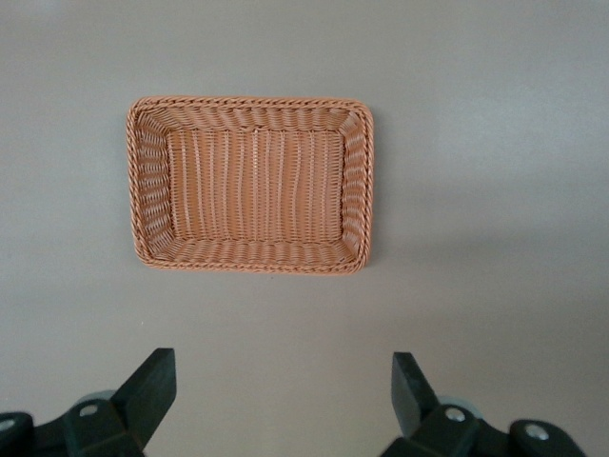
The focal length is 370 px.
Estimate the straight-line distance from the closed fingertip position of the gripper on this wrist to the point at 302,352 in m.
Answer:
0.471

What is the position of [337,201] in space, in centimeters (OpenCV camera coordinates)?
(4.6, -4.9, 57.6)

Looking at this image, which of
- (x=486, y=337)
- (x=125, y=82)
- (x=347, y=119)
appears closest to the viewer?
(x=347, y=119)

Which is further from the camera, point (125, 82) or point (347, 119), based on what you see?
point (125, 82)

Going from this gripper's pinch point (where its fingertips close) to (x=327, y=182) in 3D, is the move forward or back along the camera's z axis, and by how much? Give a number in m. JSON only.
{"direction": "forward", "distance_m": 0.408}

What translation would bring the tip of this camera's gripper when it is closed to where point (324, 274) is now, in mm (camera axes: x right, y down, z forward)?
(36, -1, 374)

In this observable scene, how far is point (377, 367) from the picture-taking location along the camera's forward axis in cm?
61.3

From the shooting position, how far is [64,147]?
57.9cm

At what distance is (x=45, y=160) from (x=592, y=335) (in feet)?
3.032

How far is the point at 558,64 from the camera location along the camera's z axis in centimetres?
53.6

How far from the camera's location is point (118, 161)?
580 millimetres

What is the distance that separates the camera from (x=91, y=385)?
637mm

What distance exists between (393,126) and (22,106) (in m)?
0.577

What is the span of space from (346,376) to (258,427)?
180 millimetres

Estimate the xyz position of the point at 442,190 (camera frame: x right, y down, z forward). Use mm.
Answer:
(209, -64, 568)

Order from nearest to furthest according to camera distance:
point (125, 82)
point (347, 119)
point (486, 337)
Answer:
point (347, 119), point (125, 82), point (486, 337)

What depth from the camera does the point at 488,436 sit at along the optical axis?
102mm

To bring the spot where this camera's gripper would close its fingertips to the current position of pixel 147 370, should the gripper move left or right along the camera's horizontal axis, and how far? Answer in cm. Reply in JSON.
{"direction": "left", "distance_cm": 4.6}

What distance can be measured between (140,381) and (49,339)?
650 mm

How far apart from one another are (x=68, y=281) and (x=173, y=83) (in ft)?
1.213

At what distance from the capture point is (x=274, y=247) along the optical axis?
0.580m

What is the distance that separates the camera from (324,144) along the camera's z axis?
56.3 centimetres

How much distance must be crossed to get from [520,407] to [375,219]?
0.404 meters

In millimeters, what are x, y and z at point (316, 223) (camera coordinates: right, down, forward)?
(14, -15, 583)

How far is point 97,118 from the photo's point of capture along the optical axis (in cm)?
57.1

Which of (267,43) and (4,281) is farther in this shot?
(4,281)

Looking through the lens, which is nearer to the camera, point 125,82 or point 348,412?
point 125,82
